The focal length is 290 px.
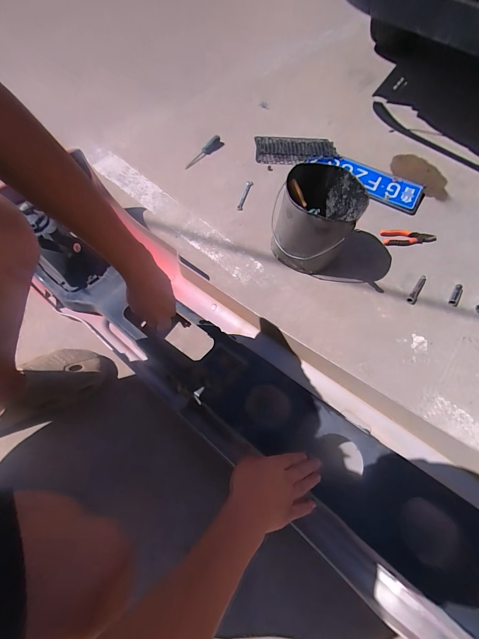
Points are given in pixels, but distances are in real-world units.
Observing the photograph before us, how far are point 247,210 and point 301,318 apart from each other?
1.491 feet

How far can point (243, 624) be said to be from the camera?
52.7 cm

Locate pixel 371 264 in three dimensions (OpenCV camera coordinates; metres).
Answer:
(0.419, -0.174, 0.928)

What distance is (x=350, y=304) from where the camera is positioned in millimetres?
867

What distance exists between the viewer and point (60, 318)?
77.0cm

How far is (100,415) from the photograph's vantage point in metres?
0.645

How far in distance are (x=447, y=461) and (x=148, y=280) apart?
0.618 meters

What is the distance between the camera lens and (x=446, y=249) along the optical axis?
0.973 meters

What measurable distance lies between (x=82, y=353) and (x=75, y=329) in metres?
0.100

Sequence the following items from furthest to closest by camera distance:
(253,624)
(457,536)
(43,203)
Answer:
(253,624), (457,536), (43,203)

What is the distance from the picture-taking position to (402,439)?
56.9cm

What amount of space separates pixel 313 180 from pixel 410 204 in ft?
1.497

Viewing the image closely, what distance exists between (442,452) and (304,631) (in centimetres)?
41.0

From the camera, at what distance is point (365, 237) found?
992 millimetres

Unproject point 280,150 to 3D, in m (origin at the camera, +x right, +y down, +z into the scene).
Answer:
(0.160, -0.658, 1.137)

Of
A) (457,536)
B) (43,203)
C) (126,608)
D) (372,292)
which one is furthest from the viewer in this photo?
(372,292)

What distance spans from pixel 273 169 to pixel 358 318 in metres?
0.688

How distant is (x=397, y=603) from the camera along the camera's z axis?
1.467 feet

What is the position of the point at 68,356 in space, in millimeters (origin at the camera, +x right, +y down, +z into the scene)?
(-392, 85, 672)

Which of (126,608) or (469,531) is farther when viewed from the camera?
(469,531)

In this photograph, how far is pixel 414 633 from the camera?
0.435 meters

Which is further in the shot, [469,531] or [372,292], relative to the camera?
[372,292]
